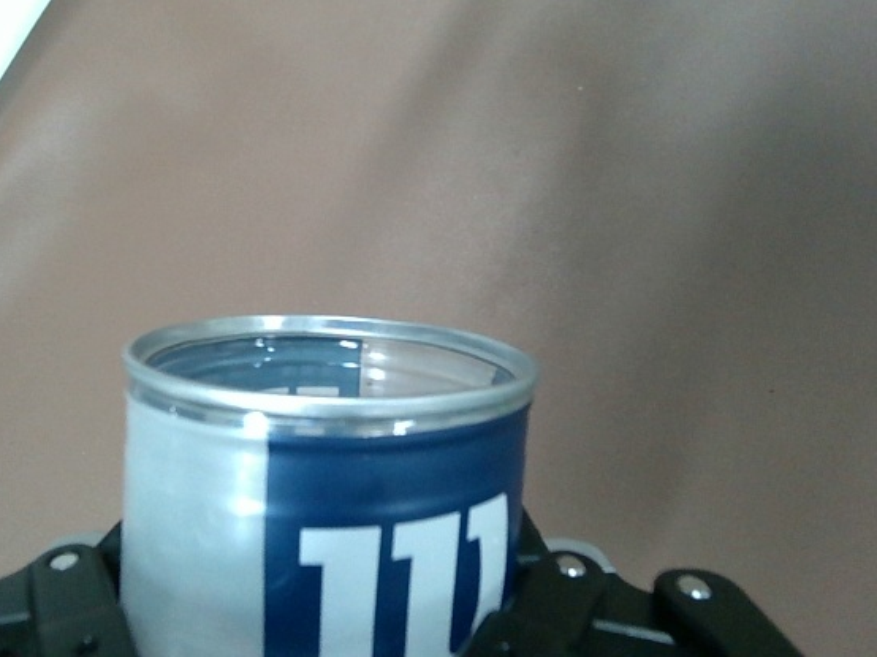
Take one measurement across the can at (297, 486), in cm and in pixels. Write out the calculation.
Real size ≈ 7.8 cm
Edges: (126, 483), (521, 492)
Size in the image = √((521 - 126)² + (492 - 483)²) = 395 px
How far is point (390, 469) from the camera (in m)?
0.10
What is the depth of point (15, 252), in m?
0.43
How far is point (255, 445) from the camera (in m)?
0.10
